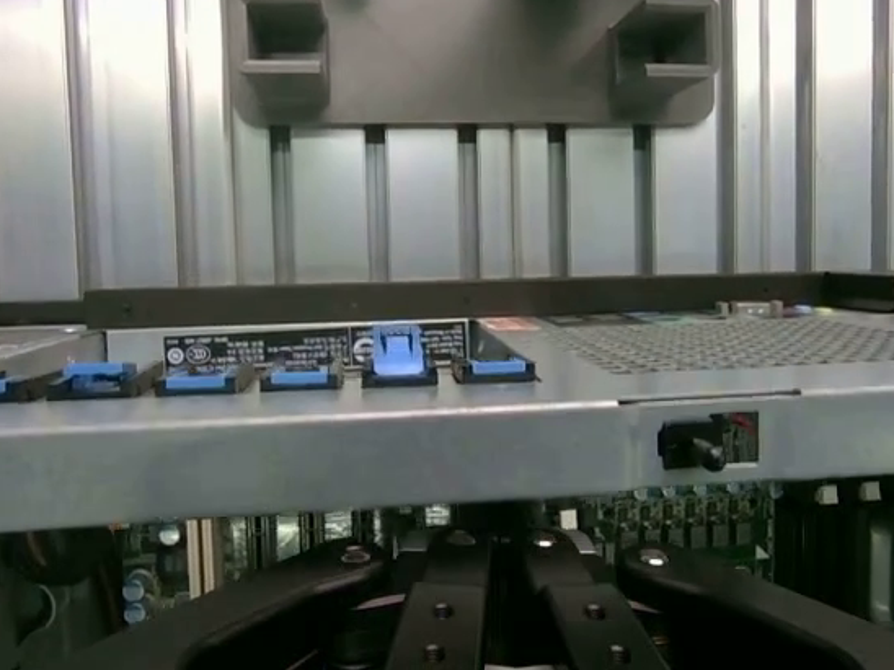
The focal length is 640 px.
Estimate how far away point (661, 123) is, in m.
0.287
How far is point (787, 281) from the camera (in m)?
0.281
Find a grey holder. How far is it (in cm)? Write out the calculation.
Position in the image: (663, 44)
Endpoints: (610, 54), (716, 54)
Apparent span = 716 - 610 = 106 px
Real span: about 4.4 cm
Distance from the camera = focal length * real span / apparent span = 640 * 4.4 / 106 = 26.6 cm
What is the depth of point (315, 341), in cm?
25.8
